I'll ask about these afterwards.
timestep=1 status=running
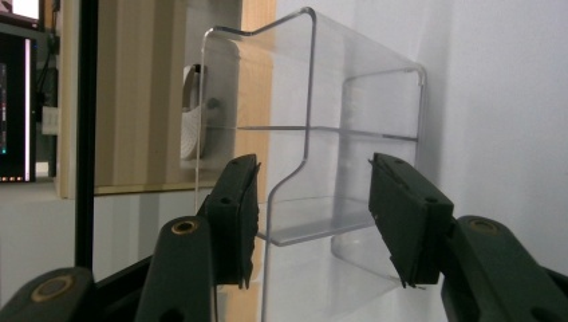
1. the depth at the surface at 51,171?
approx. 1.22 m
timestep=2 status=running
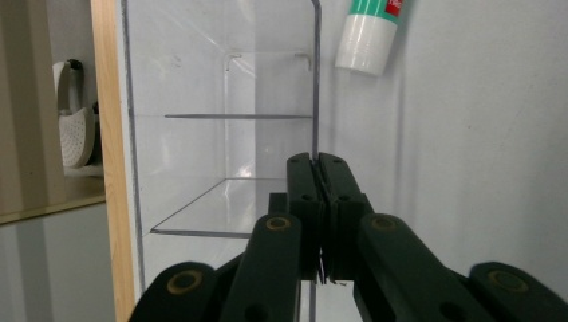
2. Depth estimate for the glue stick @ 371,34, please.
approx. 0.14 m
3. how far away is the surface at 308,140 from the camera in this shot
approx. 0.19 m
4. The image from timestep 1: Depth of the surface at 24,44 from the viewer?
approx. 1.22 m
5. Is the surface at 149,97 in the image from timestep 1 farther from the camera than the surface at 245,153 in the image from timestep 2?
yes
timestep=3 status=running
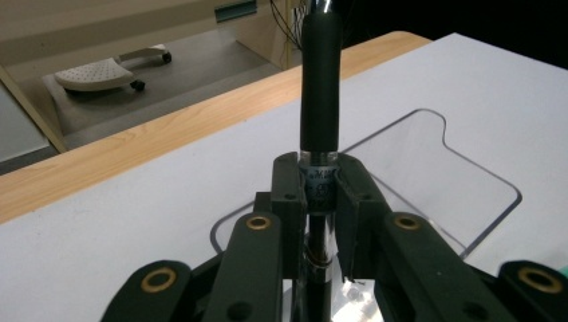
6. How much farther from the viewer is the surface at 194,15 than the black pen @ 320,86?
approx. 1.19 m
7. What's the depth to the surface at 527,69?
approx. 0.39 m
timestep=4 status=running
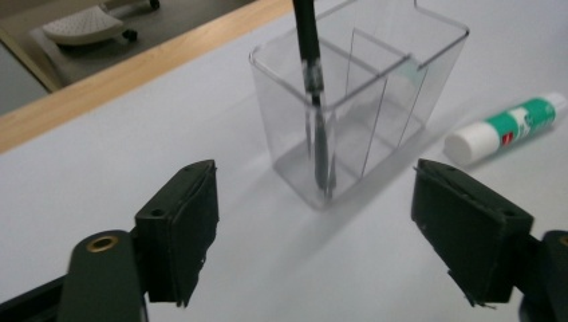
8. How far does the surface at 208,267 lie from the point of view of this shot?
approx. 0.19 m
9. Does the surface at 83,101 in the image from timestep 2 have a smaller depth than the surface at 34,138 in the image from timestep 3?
no
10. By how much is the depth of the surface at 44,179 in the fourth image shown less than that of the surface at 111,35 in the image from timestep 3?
0.88 m
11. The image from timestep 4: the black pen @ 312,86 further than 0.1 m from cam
yes
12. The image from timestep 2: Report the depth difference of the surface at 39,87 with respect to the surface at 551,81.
approx. 0.99 m
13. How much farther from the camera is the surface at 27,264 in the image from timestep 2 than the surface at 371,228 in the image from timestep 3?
0.98 m
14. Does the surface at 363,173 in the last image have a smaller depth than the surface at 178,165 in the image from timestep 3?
yes
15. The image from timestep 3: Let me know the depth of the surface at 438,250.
approx. 0.06 m
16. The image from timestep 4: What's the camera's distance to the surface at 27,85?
approx. 1.09 m
